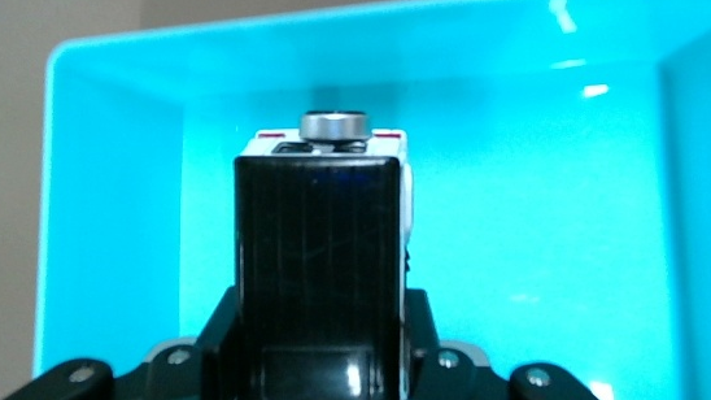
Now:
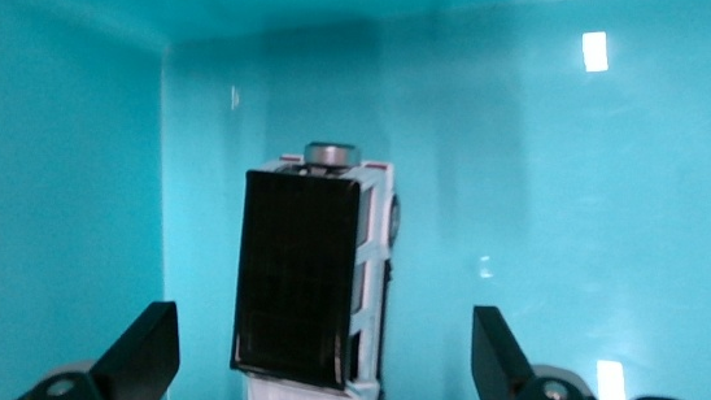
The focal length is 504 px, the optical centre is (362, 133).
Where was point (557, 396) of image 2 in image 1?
on the gripper
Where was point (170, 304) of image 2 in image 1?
on the gripper
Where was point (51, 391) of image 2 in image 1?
on the gripper
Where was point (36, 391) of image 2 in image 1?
on the gripper
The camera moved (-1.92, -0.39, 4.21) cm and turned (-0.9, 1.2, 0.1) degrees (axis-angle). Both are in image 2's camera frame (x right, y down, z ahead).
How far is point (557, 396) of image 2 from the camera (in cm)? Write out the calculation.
In image 1: it moves with the camera, so can't triangulate
Depth ~ 10.1 cm
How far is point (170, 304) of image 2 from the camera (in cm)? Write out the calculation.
In image 1: it moves with the camera, so can't triangulate
Depth ~ 14.6 cm
